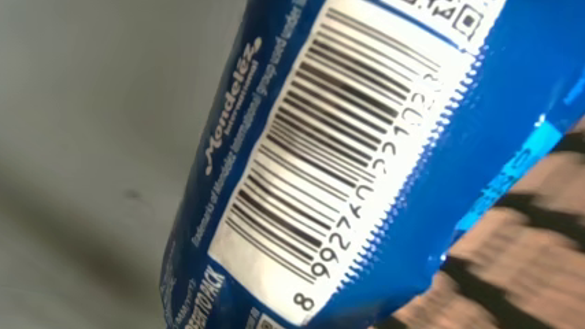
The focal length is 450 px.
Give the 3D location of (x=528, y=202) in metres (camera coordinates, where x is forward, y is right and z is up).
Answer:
(0.267, 0.133, -0.022)

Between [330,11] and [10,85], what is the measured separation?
0.19 m

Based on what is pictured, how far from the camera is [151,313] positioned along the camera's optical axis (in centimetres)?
22.0

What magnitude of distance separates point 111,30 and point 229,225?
0.558ft

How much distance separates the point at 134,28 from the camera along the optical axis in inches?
7.82

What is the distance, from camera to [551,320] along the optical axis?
0.28 metres

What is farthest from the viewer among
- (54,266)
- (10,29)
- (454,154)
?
(54,266)

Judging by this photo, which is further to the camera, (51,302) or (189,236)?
(51,302)

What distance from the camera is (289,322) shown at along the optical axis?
59mm

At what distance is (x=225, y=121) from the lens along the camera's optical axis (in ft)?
0.20

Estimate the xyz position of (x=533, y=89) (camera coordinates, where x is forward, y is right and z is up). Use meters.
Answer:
(0.052, 0.026, 0.008)

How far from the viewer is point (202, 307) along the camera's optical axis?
2.52 inches

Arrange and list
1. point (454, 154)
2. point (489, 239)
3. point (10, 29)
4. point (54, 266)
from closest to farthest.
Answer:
point (454, 154) < point (10, 29) < point (54, 266) < point (489, 239)

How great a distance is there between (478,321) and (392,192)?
25.8 cm

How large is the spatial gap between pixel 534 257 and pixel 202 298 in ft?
0.86

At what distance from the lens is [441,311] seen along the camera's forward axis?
0.889 ft

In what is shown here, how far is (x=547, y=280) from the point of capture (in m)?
0.28

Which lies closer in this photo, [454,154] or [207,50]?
[454,154]

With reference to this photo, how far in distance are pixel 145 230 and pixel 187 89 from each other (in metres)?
0.07

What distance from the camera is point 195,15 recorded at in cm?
20.3

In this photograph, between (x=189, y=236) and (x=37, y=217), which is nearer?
(x=189, y=236)

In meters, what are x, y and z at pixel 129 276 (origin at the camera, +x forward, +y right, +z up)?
(0.215, -0.082, -0.056)

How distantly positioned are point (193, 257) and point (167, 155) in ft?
0.50
